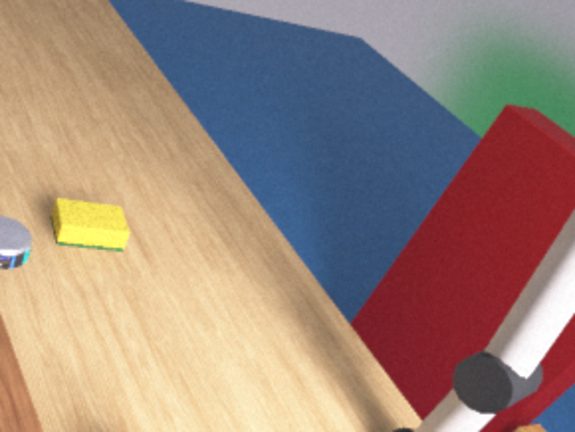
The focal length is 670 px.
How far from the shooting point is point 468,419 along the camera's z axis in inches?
32.35

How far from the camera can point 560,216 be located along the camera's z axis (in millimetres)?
1983

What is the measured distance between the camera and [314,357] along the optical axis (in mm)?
1014

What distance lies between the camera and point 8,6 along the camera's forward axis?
1604 mm

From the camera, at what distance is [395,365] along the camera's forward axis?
237.0cm

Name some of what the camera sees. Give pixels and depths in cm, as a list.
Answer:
- can [0,242]: 85.6 cm
- sponge [90,224]: 97.3 cm

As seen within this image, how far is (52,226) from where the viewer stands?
38.95 inches

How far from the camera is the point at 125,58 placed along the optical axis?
5.379ft
